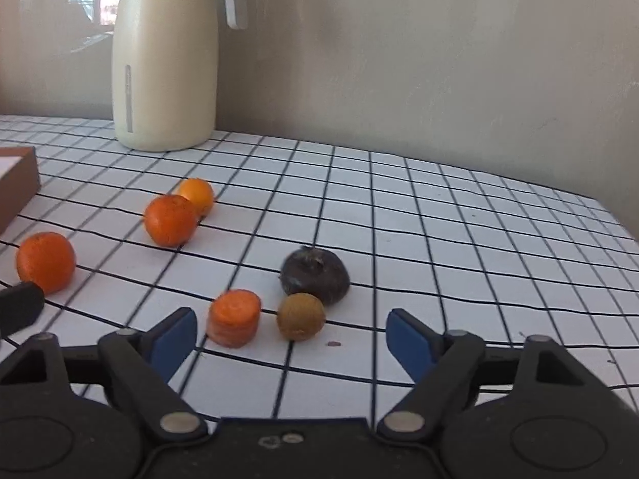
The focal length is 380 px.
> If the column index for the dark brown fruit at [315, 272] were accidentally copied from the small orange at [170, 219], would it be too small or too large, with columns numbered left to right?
too small
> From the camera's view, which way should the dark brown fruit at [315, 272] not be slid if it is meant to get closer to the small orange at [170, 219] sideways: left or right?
right
